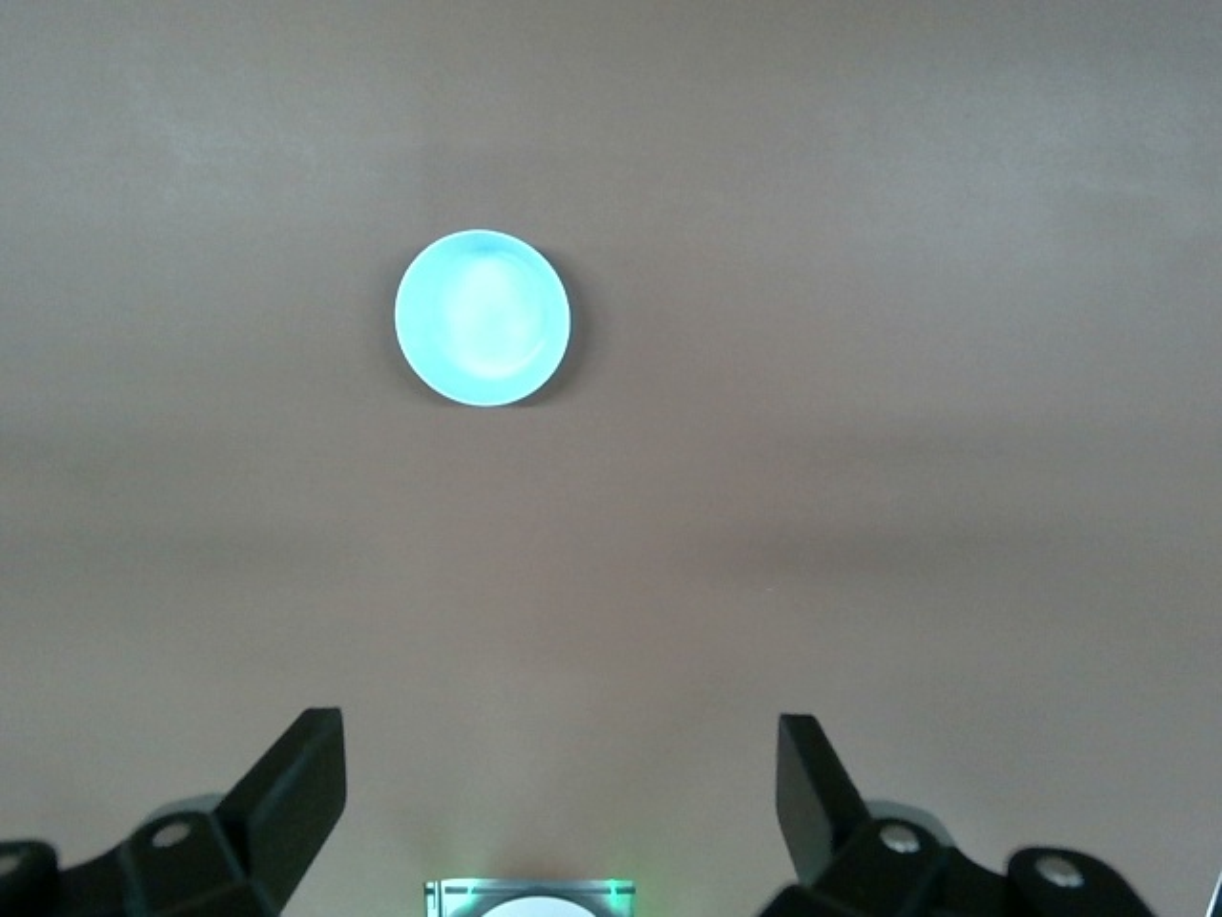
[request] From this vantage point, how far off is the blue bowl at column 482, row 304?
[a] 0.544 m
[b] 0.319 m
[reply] a
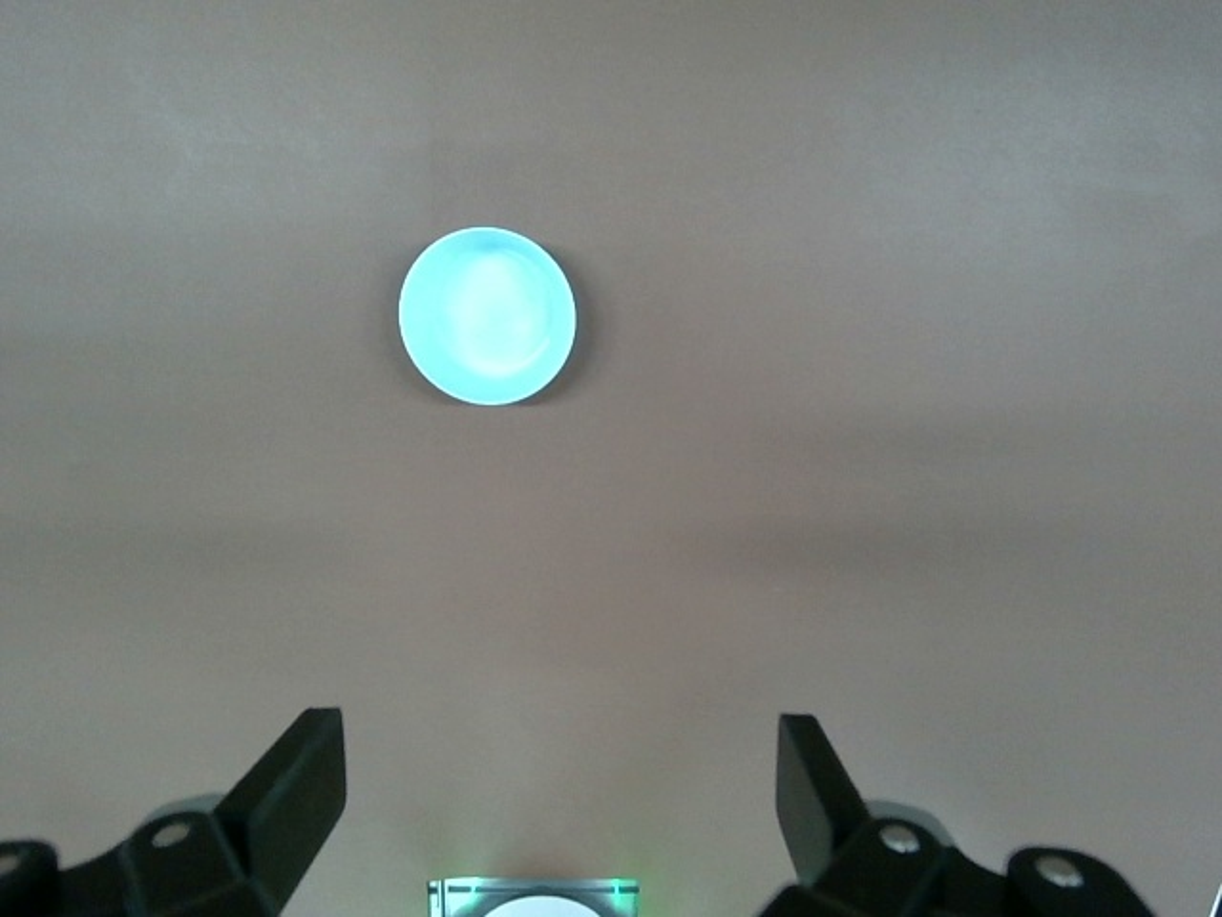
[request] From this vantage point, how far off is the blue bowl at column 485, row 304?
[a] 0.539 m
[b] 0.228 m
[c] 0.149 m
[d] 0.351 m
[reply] a
